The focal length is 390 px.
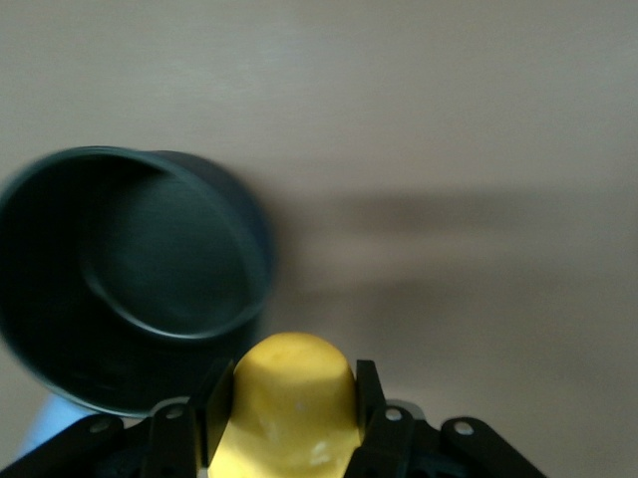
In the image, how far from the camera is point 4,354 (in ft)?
1.106

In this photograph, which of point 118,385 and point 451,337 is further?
point 451,337

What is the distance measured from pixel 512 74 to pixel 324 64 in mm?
130

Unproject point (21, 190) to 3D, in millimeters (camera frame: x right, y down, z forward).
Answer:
(-172, -29, 219)

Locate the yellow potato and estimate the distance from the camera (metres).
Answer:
(286, 416), 0.138 metres

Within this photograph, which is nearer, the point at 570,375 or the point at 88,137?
the point at 88,137

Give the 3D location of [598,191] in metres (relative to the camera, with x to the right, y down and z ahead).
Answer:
(0.202, -0.036, 0.279)

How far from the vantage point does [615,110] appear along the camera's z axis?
0.868 ft

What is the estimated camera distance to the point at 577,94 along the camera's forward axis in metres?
0.263

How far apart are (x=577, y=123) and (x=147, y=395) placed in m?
0.354

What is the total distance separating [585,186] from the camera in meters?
0.279

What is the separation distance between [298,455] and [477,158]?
230 mm

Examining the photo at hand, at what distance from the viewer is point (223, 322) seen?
0.309 metres

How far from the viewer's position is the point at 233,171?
28.9 cm

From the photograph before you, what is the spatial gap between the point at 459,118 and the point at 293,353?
208 millimetres

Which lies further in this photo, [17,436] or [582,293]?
[17,436]

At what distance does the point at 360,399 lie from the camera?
0.436 feet

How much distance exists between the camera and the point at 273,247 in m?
0.298
